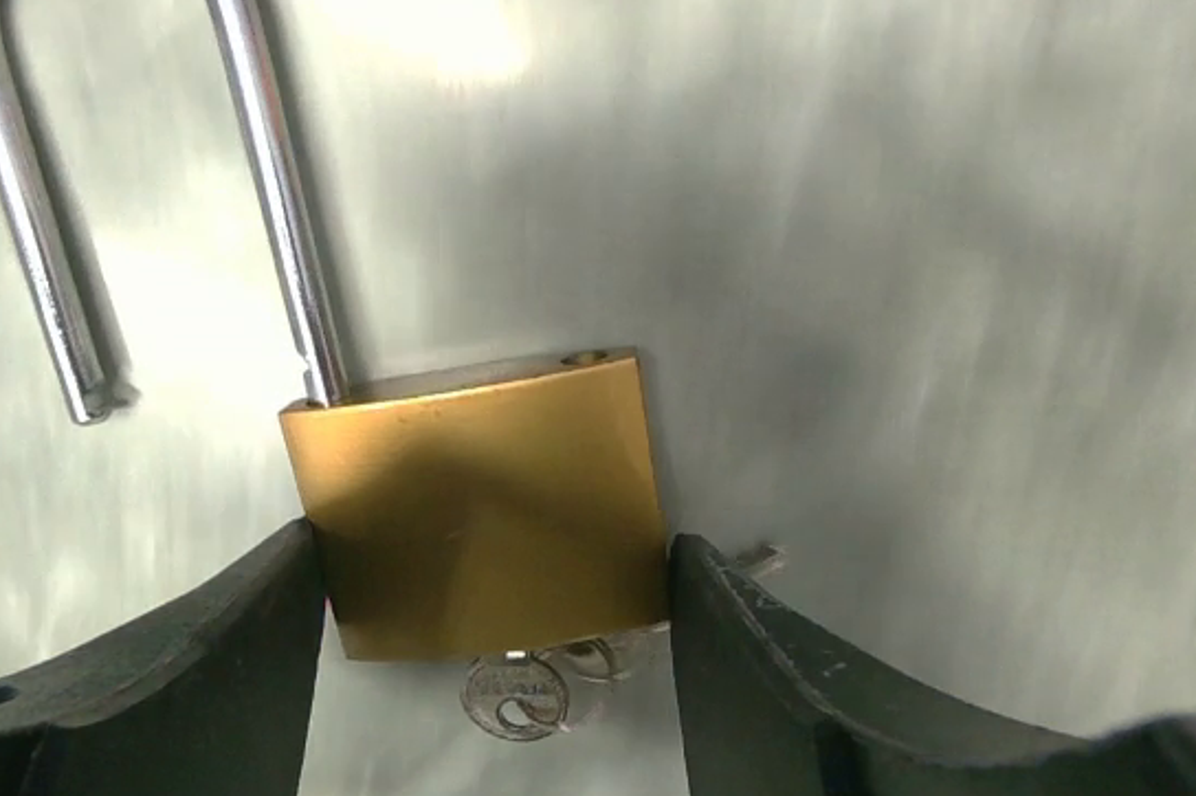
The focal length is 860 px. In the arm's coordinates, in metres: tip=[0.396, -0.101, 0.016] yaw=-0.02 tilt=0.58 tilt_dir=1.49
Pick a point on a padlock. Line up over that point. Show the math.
Padlock: at (482, 504)
Where the gripper would land: (506, 547)
Gap right in the image ~ -0.003 m
Gap up in the image ~ 0.011 m
Image right, in the arm's axes = (cos(yaw), sin(yaw)) = (cos(-0.02), sin(-0.02)) = (1.000, -0.020)
Image up, in the arm's axes = (-sin(yaw), cos(yaw)) = (0.020, 1.000)
Move = gap right * image right + gap up * image up = -0.003 * (1.000, -0.020) + 0.011 * (0.020, 1.000) = (-0.003, 0.011) m
Goal = tip + move = (0.396, -0.101) + (-0.003, 0.011) = (0.393, -0.090) m
Distance to move = sqrt((-0.003)**2 + 0.011**2) = 0.011 m
Lined up already (within 0.02 m)? 0.011 < 0.02, so yes
